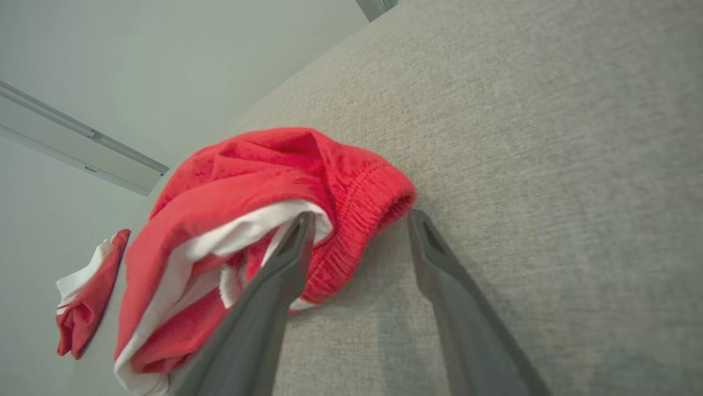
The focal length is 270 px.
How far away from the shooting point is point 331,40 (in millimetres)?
547

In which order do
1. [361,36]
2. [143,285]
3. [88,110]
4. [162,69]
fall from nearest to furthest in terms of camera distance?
[143,285] < [361,36] < [162,69] < [88,110]

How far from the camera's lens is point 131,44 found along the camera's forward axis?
1.911ft

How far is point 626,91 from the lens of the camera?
9.6cm

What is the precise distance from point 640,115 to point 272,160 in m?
0.15

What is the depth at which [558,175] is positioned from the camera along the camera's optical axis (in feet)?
0.32

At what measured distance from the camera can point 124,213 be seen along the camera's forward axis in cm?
85.8

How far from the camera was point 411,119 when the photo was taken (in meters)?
0.15

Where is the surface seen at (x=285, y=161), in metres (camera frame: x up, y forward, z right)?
(0.017, 0.135, -0.032)

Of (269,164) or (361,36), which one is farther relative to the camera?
(361,36)

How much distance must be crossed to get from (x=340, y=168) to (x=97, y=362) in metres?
0.42

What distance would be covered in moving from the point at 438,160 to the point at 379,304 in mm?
72

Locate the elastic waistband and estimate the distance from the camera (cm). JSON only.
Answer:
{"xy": [356, 219], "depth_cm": 11.0}

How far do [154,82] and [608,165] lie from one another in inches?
33.89

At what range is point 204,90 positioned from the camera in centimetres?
67.8

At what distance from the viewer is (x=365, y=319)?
11.8 cm

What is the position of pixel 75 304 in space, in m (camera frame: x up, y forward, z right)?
(-0.142, 0.342, -0.364)

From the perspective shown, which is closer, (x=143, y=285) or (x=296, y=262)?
(x=296, y=262)
